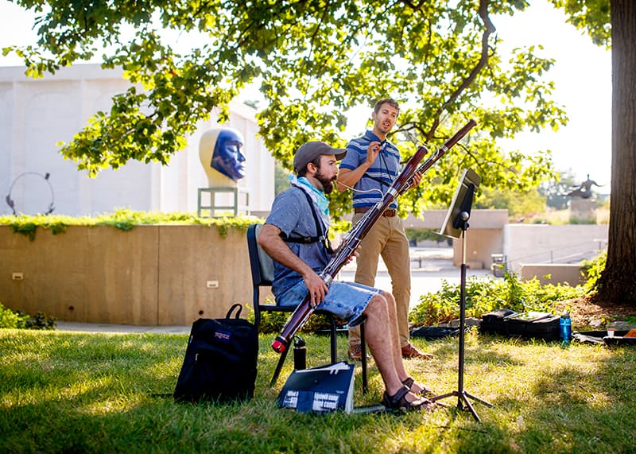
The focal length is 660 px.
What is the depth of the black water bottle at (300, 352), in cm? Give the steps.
Opposite edges: (299, 335), (299, 370)
True size ~ 21.4 cm
Size in pixels = 370 - 335 = 35 px
Depth = focal length * true size / size in pixels = 660 * 21.4 / 35 = 403.5 cm
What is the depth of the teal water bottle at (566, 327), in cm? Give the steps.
Opposite edges: (564, 312), (566, 345)
True size ~ 31.8 cm
Size in pixels = sqrt((566 - 564)**2 + (345 - 312)**2) = 33 px
Depth = focal length * true size / size in pixels = 660 * 31.8 / 33 = 636.0 cm
